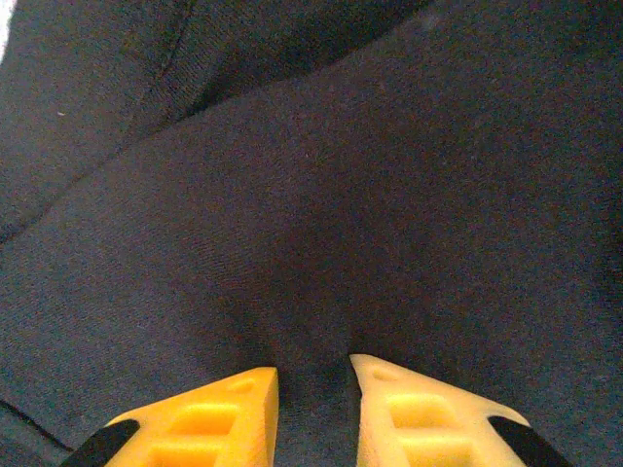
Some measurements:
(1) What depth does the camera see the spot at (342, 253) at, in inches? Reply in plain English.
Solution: Looking through the camera, the spot at (342, 253) is about 3.5 in away.
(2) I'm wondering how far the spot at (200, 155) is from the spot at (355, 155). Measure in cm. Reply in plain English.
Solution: Between the spot at (355, 155) and the spot at (200, 155), the distance is 3.5 cm.
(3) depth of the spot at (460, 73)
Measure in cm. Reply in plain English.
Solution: Along the camera's viewing axis, the spot at (460, 73) is 7.4 cm out.
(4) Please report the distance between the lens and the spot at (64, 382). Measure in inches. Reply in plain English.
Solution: The camera is separated from the spot at (64, 382) by 4.5 in.
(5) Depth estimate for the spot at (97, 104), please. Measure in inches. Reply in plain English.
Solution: From the viewpoint of this photo, the spot at (97, 104) is 3.5 in away.
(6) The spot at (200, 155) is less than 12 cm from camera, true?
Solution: yes
